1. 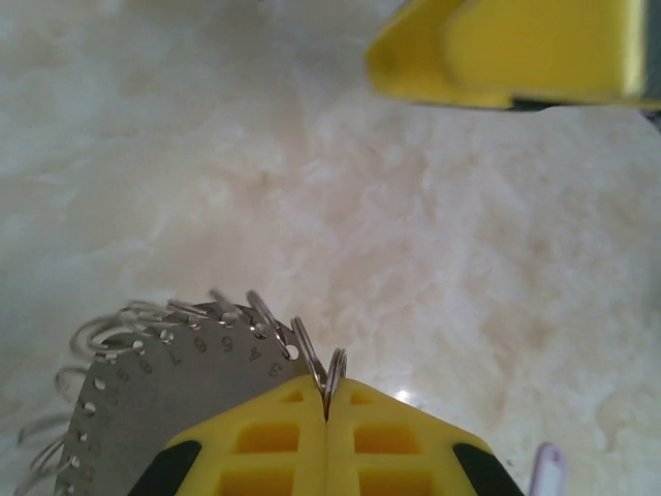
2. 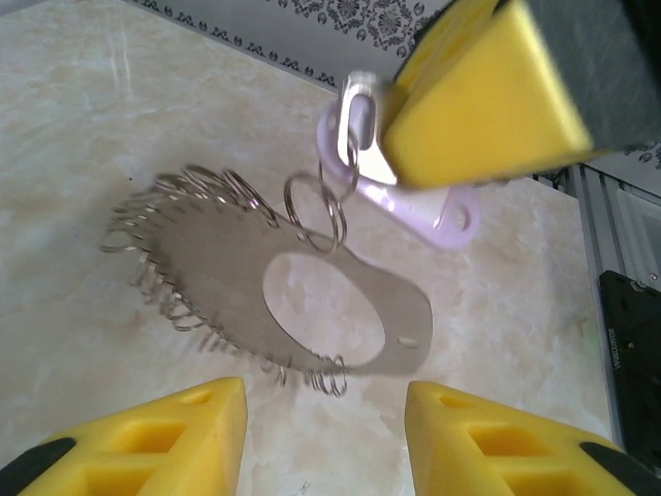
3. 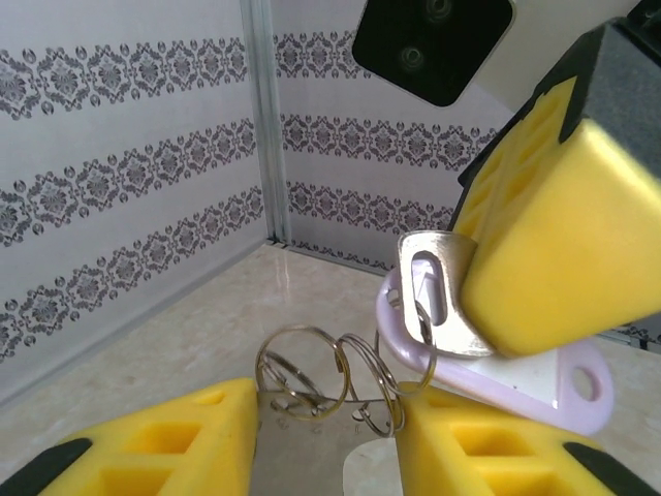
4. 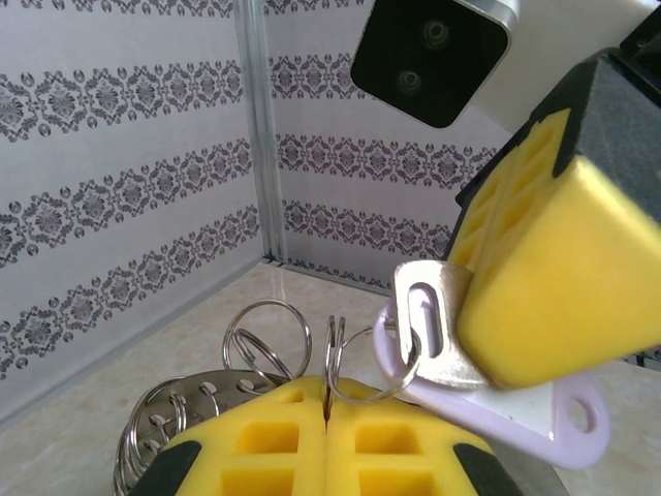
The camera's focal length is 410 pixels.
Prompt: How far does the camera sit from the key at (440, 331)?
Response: Roughly 7.7 centimeters.

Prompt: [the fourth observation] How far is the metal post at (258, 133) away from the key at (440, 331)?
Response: Roughly 76.2 centimeters.

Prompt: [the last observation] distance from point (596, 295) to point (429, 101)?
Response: Roughly 9.7 centimeters.

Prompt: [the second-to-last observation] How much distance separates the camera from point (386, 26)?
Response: Roughly 12.9 centimeters.

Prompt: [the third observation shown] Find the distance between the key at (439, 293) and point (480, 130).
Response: Roughly 59.2 centimeters.

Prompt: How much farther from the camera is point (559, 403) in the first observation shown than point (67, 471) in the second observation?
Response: 21.0 centimeters.

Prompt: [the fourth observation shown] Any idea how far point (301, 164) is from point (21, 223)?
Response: Roughly 46.1 centimeters.

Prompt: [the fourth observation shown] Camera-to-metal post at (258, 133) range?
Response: Roughly 78.4 centimeters.

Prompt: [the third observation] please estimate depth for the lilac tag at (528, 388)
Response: Roughly 7.1 centimeters.

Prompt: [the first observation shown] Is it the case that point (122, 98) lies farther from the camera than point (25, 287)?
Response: Yes.

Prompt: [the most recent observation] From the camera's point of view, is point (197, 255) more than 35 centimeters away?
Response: Yes.

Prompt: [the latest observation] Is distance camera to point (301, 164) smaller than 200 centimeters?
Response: Yes.

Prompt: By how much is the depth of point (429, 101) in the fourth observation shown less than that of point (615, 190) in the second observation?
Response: 40.9 centimeters.

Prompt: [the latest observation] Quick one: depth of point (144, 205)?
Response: Roughly 61.9 centimeters.

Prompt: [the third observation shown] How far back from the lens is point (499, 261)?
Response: Roughly 7.1 centimeters.

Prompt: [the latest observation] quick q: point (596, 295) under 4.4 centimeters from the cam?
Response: No.

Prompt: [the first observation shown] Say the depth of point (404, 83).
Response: Roughly 14.2 centimeters.

